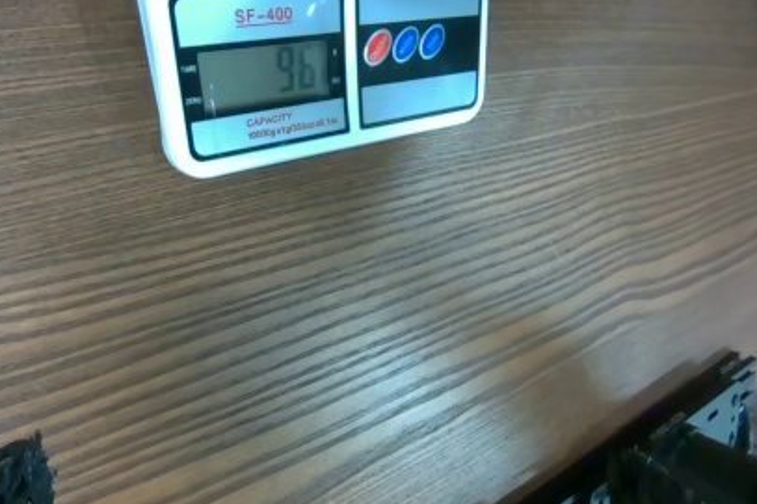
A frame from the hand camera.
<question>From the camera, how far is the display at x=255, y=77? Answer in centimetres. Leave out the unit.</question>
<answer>21.2</answer>
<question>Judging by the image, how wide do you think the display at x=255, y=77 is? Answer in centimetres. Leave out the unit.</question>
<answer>2.0</answer>
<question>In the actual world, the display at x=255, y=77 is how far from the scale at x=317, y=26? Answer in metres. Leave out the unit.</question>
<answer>0.031</answer>
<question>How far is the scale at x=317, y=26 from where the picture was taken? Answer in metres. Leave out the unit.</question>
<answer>0.220</answer>
